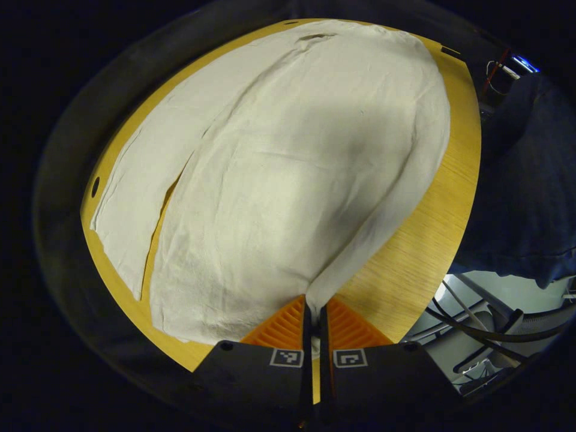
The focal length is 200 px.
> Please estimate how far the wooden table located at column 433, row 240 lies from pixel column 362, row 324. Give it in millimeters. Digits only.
105
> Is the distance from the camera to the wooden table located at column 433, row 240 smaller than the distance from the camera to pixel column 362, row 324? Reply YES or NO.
NO
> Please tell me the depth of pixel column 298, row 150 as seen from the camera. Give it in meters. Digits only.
0.148
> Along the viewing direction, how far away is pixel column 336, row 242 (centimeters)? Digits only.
13.8
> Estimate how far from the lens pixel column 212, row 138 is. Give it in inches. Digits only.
6.8
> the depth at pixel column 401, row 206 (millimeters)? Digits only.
126
